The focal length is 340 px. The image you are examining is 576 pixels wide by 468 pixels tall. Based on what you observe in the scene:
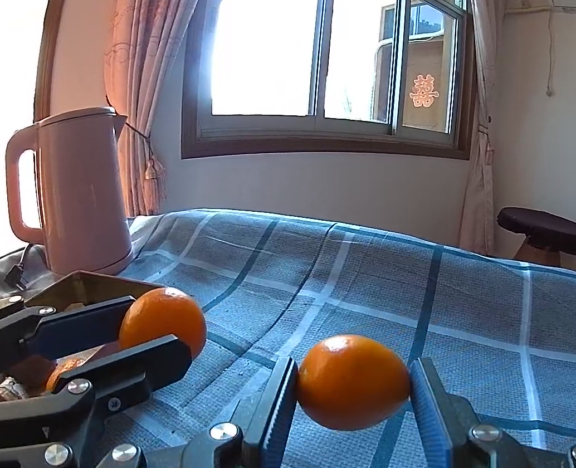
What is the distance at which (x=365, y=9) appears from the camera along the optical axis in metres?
1.499

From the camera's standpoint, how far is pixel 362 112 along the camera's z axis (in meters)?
1.693

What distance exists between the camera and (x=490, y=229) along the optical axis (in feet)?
6.881

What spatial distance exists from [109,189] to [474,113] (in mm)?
2292

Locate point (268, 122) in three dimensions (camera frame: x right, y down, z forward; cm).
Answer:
(-9.2, -46.7, 138.2)

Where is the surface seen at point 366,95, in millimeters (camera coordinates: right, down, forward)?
(383, -742, 1675)

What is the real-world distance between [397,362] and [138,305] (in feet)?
0.347

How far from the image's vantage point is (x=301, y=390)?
0.106 m

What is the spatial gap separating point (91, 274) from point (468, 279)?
15.90 inches

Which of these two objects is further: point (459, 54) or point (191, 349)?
point (459, 54)

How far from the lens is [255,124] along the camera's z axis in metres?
1.352

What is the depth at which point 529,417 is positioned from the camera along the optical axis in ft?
0.568

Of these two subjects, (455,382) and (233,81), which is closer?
(455,382)

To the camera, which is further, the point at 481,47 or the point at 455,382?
the point at 481,47

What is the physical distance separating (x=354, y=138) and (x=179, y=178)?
2.747 feet

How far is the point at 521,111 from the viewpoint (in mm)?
1910

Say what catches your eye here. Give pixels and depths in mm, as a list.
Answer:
- plaid cloth [459, 296]: 311 mm
- pink kettle [75, 190]: 398 mm

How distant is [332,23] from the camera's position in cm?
139.2
